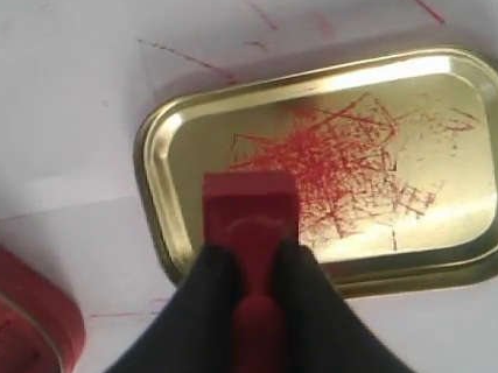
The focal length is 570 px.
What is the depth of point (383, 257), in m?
0.212
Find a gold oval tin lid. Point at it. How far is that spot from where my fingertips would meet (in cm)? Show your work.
Where the fingertips would meet: at (254, 288), depth ≈ 12.0 cm
Gold oval tin lid: at (405, 148), depth ≈ 19.9 cm
Forward = object depth - fingertip depth = 19.9 - 12.0 = 7.9 cm
Right of the fingertips ≈ 5.3 cm
Down from the fingertips ≈ -2.7 cm
Straight-line distance = sqrt(forward^2 + right^2 + down^2) = sqrt(7.9^2 + 5.3^2 + (-2.7)^2) = 9.9 cm
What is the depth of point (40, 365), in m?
0.245
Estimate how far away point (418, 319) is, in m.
0.219
